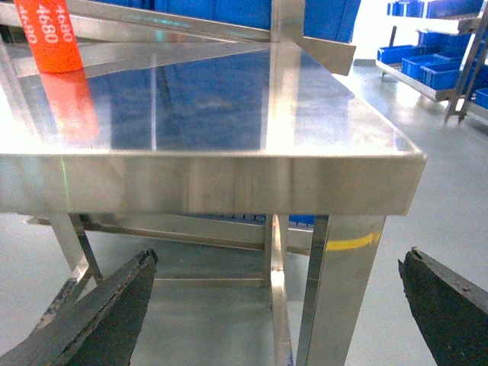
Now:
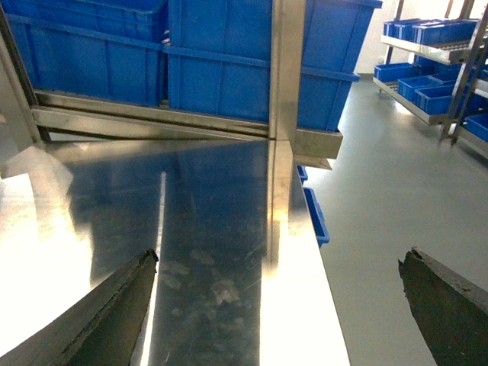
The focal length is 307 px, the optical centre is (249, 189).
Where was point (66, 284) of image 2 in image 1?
out of view
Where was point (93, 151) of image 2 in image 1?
hidden
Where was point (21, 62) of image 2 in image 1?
out of view
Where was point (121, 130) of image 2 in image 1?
[99, 31]
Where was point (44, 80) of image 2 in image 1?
out of view
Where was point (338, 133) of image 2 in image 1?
[350, 44]
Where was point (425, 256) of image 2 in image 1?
on the gripper
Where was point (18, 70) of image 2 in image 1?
out of view
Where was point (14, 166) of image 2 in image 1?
out of view
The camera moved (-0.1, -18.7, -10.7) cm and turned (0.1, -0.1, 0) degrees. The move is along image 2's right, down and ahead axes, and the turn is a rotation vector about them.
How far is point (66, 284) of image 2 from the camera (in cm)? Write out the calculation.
In image 1: out of view, so can't triangulate
Depth ≈ 35.3 cm
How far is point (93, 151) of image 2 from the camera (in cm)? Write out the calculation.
In image 1: hidden, so can't triangulate
Depth ≈ 68.7 cm
